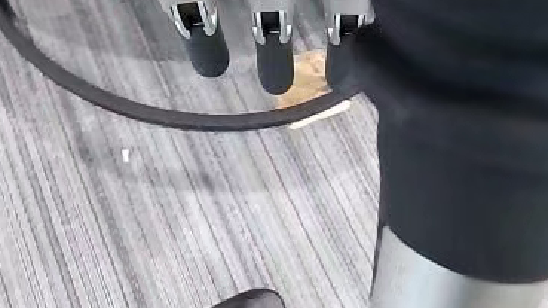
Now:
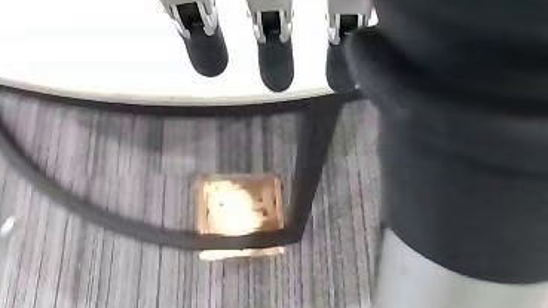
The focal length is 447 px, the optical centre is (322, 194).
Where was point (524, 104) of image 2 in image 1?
on the gripper
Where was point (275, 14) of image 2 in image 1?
on the gripper
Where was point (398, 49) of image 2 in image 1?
on the gripper
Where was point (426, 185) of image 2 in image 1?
on the gripper
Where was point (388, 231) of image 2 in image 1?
on the gripper
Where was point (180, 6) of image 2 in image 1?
on the gripper
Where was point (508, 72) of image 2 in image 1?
on the gripper
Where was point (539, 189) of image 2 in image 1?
on the gripper
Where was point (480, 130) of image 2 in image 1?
on the gripper
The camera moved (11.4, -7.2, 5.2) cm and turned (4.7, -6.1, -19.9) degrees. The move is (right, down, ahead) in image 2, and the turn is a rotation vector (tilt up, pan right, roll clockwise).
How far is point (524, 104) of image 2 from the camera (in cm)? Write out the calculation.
Match in image 1: it moves with the camera, so can't triangulate
Estimated depth: about 6.3 cm
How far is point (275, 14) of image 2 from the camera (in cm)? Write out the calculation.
Match in image 1: it moves with the camera, so can't triangulate
Estimated depth: about 16.4 cm
